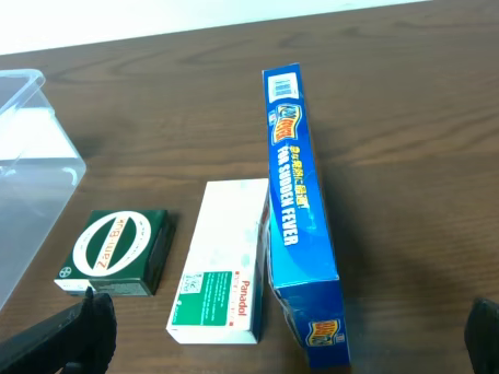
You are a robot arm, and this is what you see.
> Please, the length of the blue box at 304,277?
about 18.8 cm
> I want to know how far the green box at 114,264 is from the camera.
about 24.0 cm
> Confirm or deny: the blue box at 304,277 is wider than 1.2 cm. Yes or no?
yes
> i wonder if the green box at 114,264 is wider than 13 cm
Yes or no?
no
